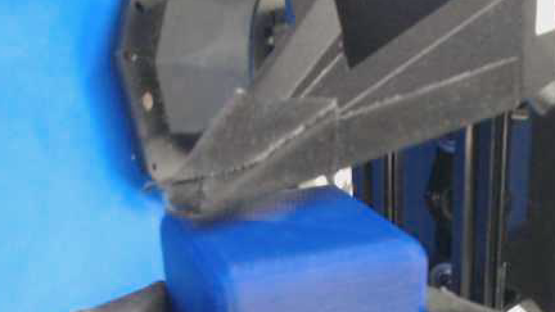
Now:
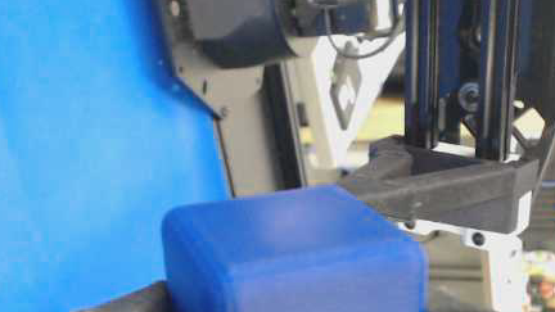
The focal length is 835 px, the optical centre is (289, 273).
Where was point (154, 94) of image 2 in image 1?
[123, 191]
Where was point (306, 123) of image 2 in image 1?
hidden
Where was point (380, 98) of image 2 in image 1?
hidden
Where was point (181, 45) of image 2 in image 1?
[155, 140]
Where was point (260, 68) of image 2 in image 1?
hidden
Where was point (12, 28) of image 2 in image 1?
out of view
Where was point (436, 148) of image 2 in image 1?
hidden
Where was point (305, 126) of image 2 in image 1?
hidden
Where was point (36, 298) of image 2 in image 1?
out of view
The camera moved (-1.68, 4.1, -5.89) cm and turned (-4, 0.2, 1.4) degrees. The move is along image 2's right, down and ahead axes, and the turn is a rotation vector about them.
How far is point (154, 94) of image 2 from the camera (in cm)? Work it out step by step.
In image 1: (123, 191)
Lens distortion: small
With the camera's turn undone = (123, 191) rotated by (4, -0.2, -1.4) degrees = (116, 136)
Parallax in y = 136 - 94 = 42 px
Pixels from centre = 136 - 273 = -137 px
Depth = (focal length * move down - pixels from centre * move ahead) / parallax = (835 * 4.1 - (-137) * (-5.89)) / 42 = (3423.5 - 806.93) / 42 = 2616.57 / 42 = 62.3 cm
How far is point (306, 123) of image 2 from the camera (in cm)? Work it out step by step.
In image 1: hidden, so can't triangulate
Depth by eye ~ 114.9 cm
